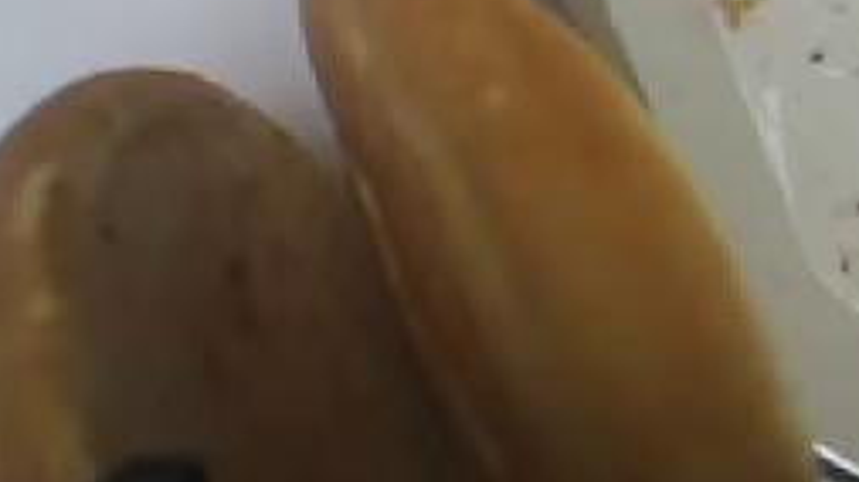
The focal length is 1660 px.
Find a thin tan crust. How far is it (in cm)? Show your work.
Pixel: (602, 364)
Edges: (460, 426), (746, 294)
Size in pixels = √((746 − 460)² + (426 − 294)²) = 315 px
Physical size ≈ 2.3 cm
Depth = focal length × physical size / size in pixels = 1660 × 2.3 / 315 = 12.1 cm
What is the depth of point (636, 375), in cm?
11.3
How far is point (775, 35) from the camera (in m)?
0.192
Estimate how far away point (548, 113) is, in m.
0.117
